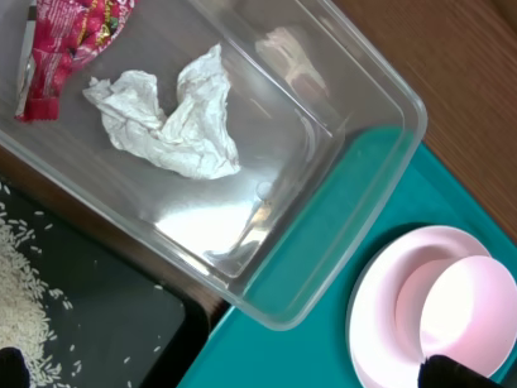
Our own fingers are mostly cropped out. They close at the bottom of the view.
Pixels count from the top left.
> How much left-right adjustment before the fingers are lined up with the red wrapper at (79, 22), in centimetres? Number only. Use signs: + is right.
-10.0
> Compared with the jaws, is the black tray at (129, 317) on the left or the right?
left
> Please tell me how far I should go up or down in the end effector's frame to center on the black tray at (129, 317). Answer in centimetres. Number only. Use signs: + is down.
13.8
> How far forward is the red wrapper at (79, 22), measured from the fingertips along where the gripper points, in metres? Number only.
0.240
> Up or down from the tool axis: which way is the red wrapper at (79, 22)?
up
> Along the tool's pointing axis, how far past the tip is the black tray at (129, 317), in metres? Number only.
0.192
